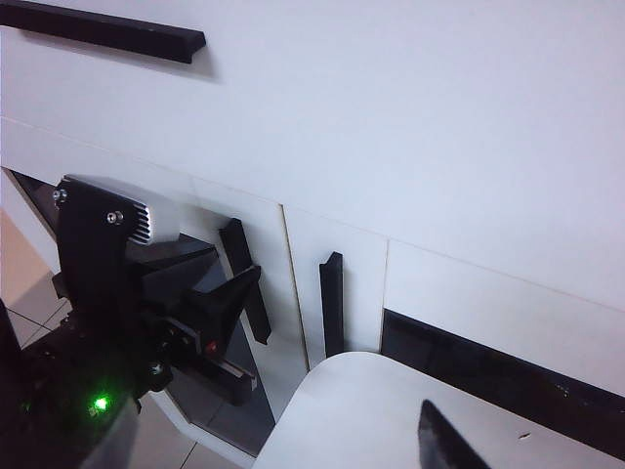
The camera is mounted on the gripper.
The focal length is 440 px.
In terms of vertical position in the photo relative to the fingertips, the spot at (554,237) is further up.
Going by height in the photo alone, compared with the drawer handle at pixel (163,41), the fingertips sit lower.
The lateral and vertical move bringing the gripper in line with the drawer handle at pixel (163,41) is 66 millimeters to the left and 49 millimeters up.
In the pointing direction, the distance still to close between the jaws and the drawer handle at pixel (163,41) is 160 millimeters.
